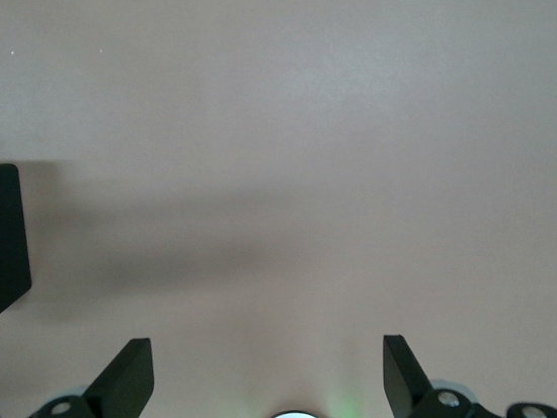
Input: Find the distance between the spot at pixel [179, 117] and the camera. (in millimetres)
Output: The spot at pixel [179, 117] sits about 627 millimetres away.
Input: Distance of the spot at pixel [313, 176] from the lens? (in millimetres)
Output: 641 millimetres, roughly.
Input: The spot at pixel [318, 192] is how far from the camera? (in millimetres)
Output: Close to 647 millimetres.
Input: What is the depth value of the spot at pixel [513, 258]? (in millimetres)
Output: Around 659 millimetres.
Input: Depth estimate for the spot at pixel [179, 153], please. (in millimetres)
Output: Roughly 640 millimetres.
Input: What's the depth to the spot at pixel [454, 329]? (in millimetres)
Output: Estimated at 692 millimetres.
